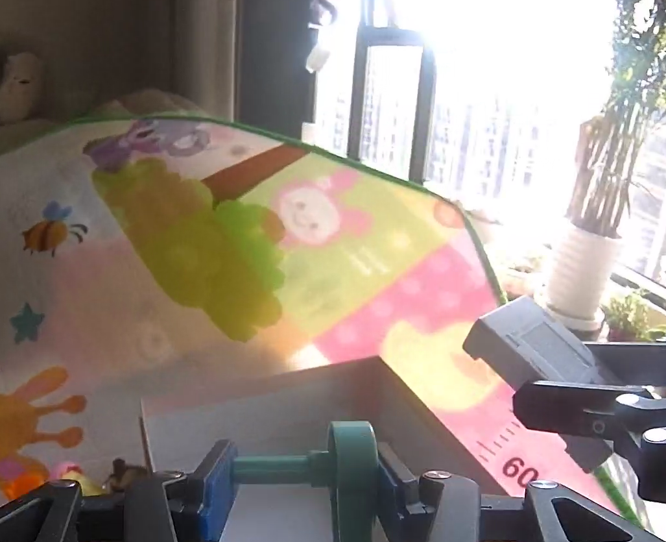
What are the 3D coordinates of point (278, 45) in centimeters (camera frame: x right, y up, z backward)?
(-11.9, 54.0, -106.2)

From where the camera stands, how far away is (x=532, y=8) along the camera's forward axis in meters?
1.793

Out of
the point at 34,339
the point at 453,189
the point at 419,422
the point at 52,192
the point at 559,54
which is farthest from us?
the point at 453,189

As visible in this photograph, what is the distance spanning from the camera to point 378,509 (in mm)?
116

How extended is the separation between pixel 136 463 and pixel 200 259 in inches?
9.21

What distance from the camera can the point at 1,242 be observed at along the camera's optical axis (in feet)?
1.563

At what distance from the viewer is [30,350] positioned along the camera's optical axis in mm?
449

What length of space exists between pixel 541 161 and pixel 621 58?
0.836 metres

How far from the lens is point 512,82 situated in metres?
2.209

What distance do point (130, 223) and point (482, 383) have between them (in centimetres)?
40.5

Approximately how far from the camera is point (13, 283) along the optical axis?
0.466m

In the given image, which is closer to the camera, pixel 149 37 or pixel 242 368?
pixel 242 368

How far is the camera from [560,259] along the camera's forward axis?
1.767m

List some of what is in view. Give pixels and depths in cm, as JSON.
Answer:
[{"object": "teal plastic toy", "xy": [351, 465], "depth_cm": 12.1}, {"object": "potted palm", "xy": [584, 270], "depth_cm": 168.9}, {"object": "open pink box", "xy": [272, 400], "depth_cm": 36.5}]

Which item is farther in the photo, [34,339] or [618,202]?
[618,202]

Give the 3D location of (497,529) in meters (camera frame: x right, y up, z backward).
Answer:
(0.036, -0.054, -0.088)

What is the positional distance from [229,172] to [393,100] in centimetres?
276.0

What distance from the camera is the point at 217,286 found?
50.0cm
